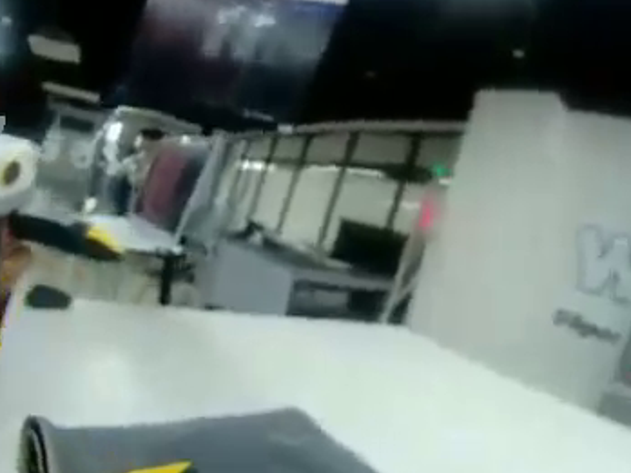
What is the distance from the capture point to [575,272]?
2199 millimetres

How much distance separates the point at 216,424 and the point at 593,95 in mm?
3139

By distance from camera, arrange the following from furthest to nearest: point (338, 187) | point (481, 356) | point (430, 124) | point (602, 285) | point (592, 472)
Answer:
point (338, 187), point (430, 124), point (481, 356), point (602, 285), point (592, 472)

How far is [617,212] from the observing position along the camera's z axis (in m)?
2.06

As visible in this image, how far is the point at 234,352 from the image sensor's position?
64.8 cm

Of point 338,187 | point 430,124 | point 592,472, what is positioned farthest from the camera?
point 338,187

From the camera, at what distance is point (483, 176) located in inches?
109.98

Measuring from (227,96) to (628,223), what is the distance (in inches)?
101.85

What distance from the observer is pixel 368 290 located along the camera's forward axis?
113.67 inches

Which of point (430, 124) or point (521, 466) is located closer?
point (521, 466)

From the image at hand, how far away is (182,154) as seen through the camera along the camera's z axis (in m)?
0.88

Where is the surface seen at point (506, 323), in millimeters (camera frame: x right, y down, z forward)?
(1377, 613, 2469)

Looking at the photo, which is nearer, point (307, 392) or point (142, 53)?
point (307, 392)

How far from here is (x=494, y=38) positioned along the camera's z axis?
253.7 cm

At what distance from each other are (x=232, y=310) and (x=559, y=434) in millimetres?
2377

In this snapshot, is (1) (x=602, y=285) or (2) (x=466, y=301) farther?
(2) (x=466, y=301)

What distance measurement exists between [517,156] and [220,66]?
8.310ft

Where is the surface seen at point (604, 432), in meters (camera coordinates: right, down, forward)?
(0.656, 0.441, 0.609)

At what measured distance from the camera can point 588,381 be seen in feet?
6.33

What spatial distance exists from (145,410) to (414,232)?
8.887 ft

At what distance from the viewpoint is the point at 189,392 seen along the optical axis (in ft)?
1.50

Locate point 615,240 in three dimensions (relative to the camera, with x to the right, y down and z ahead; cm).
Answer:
(201.1, -5.9, 203.1)

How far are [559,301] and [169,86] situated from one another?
2595mm
